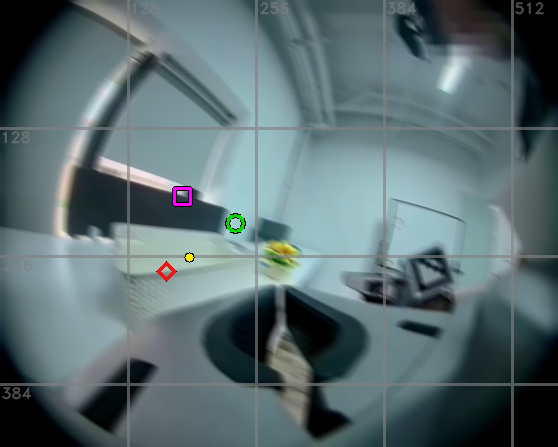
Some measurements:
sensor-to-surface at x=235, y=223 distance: 42.1in.
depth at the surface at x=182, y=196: 21.4in.
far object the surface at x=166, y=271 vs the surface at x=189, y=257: The surface at x=189, y=257.
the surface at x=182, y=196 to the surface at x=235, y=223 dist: 21.7in.
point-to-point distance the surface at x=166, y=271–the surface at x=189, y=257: 12.3in.
